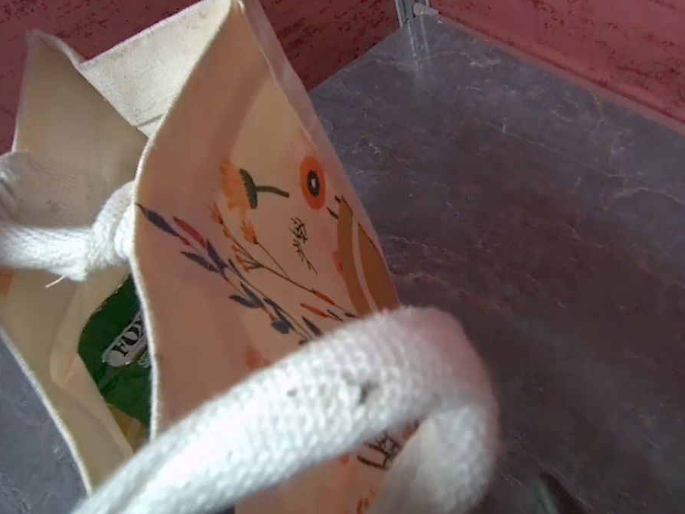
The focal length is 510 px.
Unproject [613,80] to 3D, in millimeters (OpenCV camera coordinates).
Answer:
(288, -176, 514)

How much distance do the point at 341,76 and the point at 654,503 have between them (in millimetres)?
537

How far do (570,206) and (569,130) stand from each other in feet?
0.307

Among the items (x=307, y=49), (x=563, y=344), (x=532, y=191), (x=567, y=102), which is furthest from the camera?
(x=307, y=49)

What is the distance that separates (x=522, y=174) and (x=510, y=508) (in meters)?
0.278

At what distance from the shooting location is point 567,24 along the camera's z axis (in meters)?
0.530

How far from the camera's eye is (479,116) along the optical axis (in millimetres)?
545

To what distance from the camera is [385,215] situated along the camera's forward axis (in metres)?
0.507

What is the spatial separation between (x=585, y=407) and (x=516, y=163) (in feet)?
0.756

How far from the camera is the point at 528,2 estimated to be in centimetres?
55.8

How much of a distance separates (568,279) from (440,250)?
0.111m

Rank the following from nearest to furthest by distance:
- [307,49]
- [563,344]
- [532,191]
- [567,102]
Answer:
[563,344]
[532,191]
[567,102]
[307,49]

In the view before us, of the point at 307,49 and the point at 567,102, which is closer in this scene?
the point at 567,102

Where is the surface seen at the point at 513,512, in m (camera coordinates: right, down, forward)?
(0.111, 0.152, 0.337)

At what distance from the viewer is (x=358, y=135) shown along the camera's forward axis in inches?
23.00

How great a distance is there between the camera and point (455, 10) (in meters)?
0.671

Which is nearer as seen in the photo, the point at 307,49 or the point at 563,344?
the point at 563,344

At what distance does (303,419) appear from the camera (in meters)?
0.080

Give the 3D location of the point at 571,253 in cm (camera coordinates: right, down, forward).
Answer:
(19.4, -0.4, 42.4)

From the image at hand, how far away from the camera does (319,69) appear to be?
0.719 metres

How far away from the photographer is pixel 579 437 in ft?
1.143

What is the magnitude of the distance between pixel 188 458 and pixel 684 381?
37.4cm
